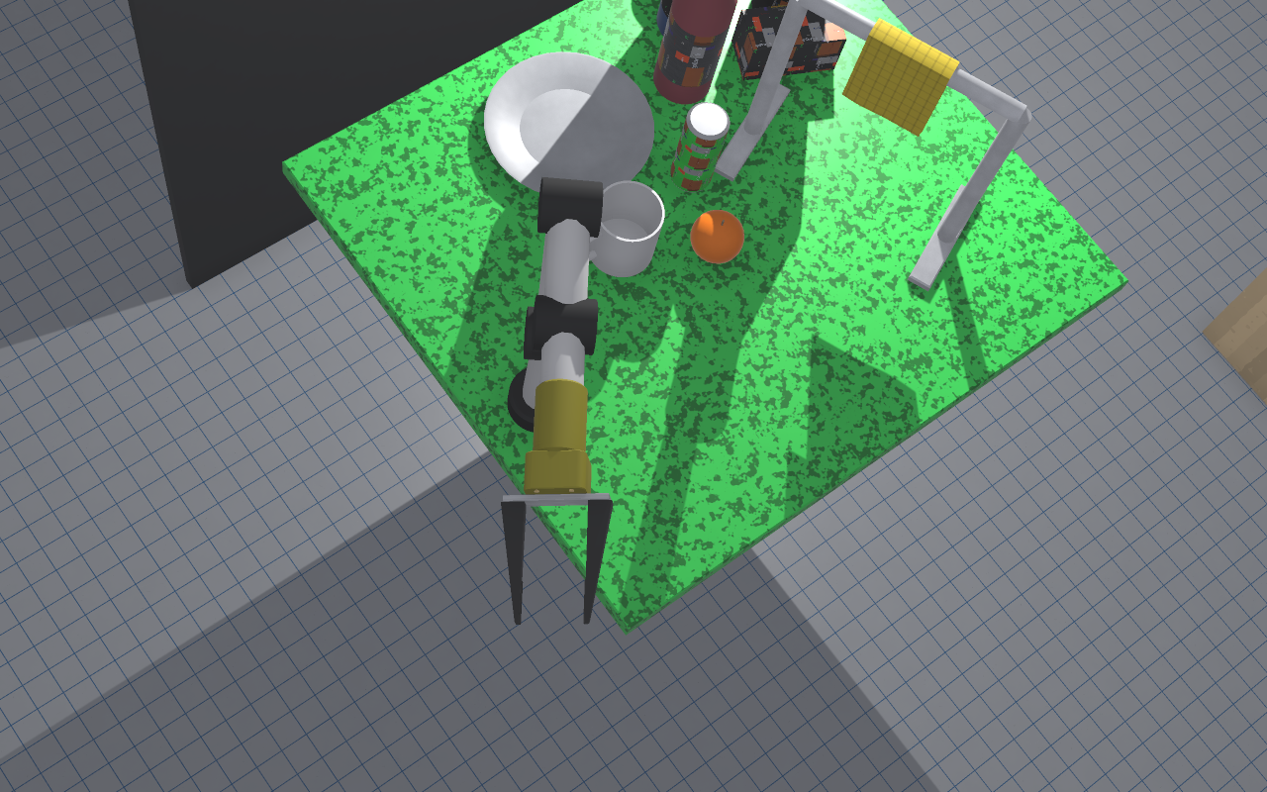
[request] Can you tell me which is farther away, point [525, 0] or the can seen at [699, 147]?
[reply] Point [525, 0] sits farther back.
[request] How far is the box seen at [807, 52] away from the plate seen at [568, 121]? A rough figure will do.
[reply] Around 32 cm, point to point.
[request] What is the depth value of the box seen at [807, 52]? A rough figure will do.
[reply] About 227 cm.
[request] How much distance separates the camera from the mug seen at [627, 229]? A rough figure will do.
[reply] It's about 218 cm away.
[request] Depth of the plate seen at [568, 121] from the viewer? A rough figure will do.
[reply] It's about 223 cm away.
